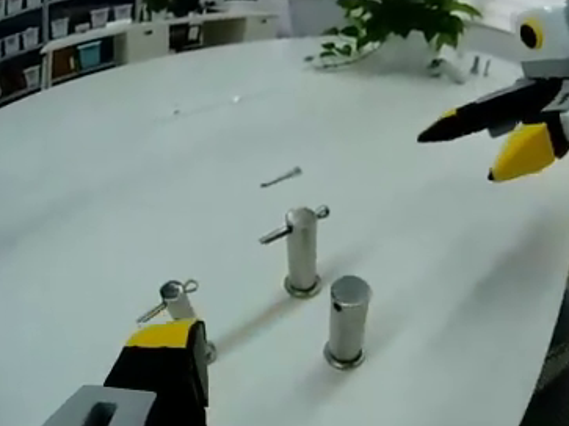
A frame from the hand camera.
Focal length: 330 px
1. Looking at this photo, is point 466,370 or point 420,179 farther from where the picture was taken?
point 420,179
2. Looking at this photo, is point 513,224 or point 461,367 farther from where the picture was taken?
point 513,224
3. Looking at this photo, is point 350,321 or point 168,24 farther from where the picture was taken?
point 168,24
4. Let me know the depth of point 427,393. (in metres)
0.166
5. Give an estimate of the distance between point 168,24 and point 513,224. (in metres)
2.948
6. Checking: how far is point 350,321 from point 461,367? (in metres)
0.090
